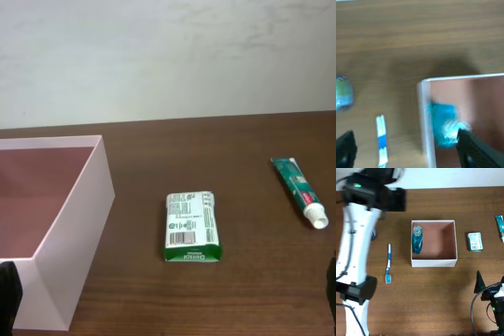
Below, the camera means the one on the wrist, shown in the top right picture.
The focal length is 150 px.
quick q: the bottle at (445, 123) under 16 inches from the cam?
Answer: yes
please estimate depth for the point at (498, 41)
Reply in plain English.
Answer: Estimated at 17.5 inches.
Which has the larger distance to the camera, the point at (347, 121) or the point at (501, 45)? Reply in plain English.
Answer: The more distant is the point at (501, 45).
